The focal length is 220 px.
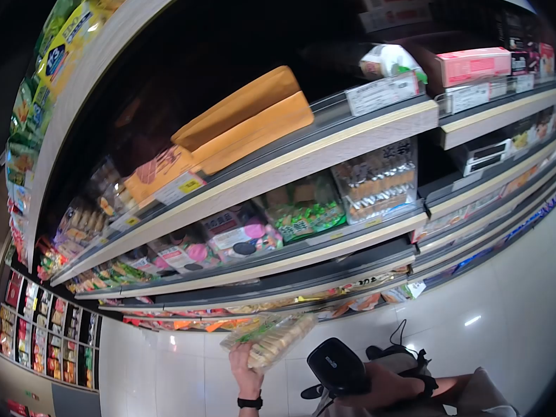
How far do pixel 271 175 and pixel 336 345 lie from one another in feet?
0.86

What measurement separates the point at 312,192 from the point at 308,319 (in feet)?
1.05

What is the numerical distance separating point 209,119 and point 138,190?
214 mm

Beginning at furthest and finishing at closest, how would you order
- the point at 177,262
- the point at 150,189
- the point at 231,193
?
the point at 177,262 → the point at 150,189 → the point at 231,193

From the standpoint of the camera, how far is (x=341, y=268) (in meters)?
0.70

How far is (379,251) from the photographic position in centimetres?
65.5

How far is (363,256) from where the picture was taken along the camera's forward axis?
2.207 feet

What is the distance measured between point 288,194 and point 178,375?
2.27m

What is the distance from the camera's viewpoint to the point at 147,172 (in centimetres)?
32.4

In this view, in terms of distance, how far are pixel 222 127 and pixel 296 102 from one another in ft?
0.33

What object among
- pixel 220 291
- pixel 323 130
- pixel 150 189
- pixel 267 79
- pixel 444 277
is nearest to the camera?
pixel 267 79

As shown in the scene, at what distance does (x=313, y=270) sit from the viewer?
738mm

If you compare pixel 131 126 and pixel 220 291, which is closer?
pixel 131 126

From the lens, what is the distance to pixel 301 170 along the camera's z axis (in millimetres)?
266

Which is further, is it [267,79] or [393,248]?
[393,248]

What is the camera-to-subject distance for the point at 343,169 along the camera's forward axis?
13.32 inches

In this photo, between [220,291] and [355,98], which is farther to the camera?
[220,291]

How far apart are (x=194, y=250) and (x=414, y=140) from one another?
52.8 cm

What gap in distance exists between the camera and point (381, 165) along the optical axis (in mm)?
333

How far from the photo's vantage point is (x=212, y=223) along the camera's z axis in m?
0.46

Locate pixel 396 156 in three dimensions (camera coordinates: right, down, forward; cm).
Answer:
(19.6, -8.4, 31.3)

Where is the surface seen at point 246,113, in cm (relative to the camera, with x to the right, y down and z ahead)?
(-3.9, -11.9, 25.3)

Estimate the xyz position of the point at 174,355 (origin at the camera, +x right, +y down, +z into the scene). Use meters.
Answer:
(-1.030, 1.504, 1.642)
